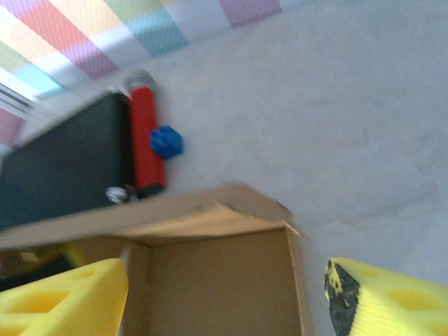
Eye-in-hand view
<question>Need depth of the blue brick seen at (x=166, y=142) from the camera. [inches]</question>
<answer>15.1 in.</answer>
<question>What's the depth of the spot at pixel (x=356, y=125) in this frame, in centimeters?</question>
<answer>31.6 cm.</answer>
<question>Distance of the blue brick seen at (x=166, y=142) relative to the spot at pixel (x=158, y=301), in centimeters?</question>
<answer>20.4 cm.</answer>
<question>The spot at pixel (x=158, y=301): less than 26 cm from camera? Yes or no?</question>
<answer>No.</answer>
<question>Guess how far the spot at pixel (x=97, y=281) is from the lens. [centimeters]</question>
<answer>7.5 cm.</answer>
